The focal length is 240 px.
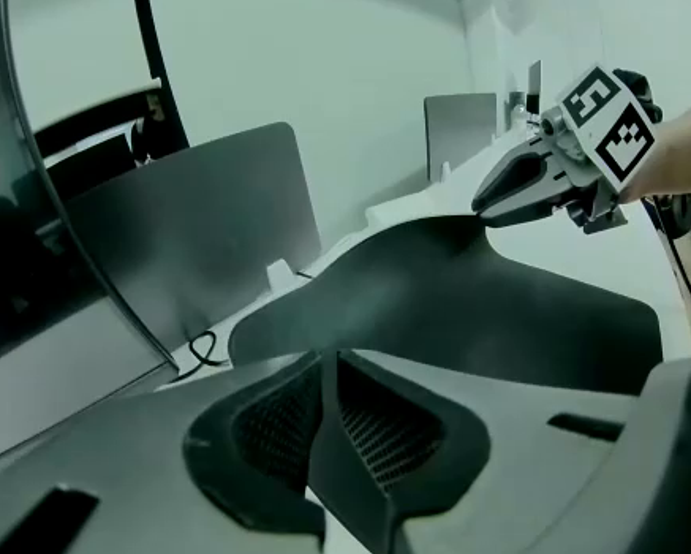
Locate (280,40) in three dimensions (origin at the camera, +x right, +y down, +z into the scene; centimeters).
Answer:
(-16.2, -61.2, 42.5)

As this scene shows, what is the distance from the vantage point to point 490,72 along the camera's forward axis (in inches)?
42.11

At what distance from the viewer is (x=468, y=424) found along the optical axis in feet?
0.19

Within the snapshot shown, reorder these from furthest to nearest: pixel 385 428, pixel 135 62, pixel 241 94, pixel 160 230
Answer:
pixel 241 94 → pixel 135 62 → pixel 160 230 → pixel 385 428

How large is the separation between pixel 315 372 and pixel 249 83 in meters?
0.64

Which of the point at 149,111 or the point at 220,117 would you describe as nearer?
the point at 149,111

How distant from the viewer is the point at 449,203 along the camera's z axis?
55.0 centimetres

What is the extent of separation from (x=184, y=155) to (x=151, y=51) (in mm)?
392

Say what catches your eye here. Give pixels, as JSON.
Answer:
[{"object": "sheet", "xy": [451, 309]}]

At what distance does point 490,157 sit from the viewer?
79.4cm

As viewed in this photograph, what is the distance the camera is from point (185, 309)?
0.29m

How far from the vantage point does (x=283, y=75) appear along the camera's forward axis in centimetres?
47.8

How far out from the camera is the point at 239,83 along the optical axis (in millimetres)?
420

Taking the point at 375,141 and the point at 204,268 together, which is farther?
the point at 375,141

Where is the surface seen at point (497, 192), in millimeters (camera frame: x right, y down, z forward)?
(176, -91, 241)

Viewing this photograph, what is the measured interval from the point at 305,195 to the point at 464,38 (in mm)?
1723

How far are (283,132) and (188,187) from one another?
0.488 ft

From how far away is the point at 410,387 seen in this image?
7.9 centimetres
